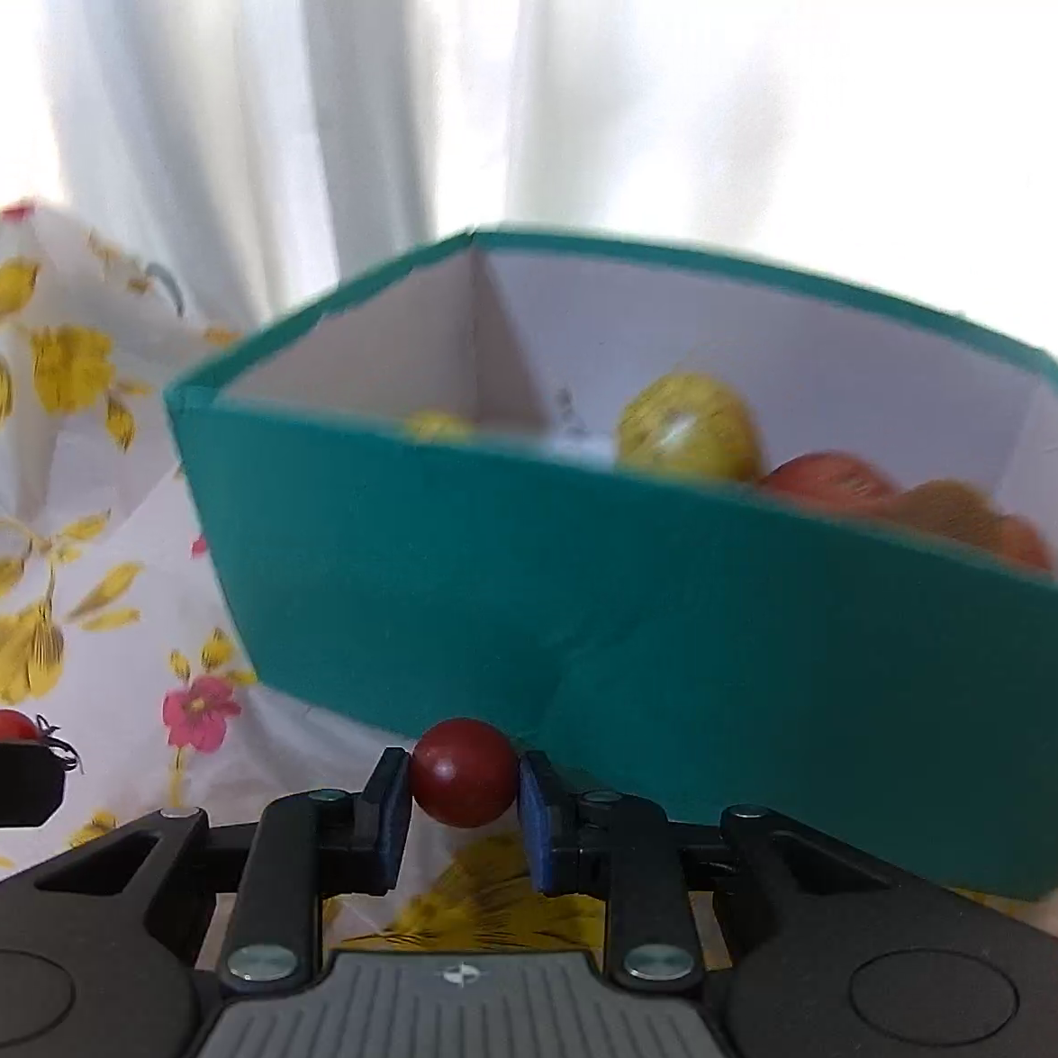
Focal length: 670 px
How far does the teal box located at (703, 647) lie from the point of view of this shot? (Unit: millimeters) 132 millimeters
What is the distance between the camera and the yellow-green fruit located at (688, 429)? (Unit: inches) 9.8 inches
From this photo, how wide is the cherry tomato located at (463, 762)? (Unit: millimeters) 20 millimeters
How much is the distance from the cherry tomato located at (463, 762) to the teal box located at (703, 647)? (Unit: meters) 0.055 meters
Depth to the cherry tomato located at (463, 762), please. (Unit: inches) 4.6 inches
